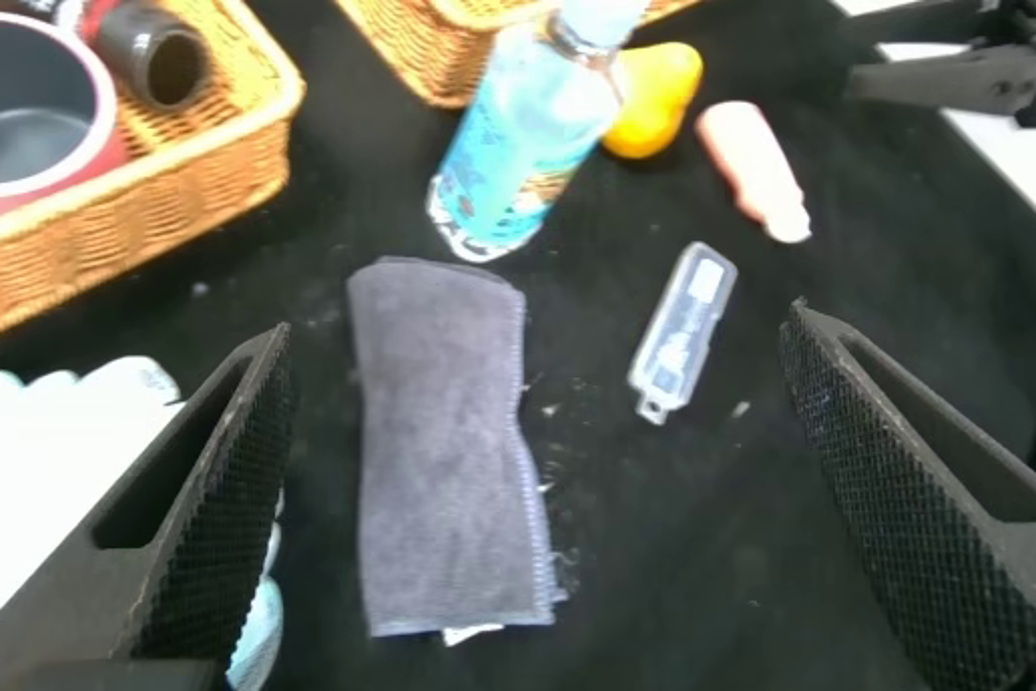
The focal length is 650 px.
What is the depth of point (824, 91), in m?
0.601
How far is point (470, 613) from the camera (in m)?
0.281
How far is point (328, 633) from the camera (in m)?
0.278
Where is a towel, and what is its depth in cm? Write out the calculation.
Position in the image: (440, 463)
Endpoints: (420, 259), (466, 632)
Span in the image = √((466 − 420)² + (632 − 259)²) = 376 px
Physical span ≈ 17.6 cm
Distance = focal length × physical span / span in the image = 650 × 17.6 / 376 = 30.4 cm
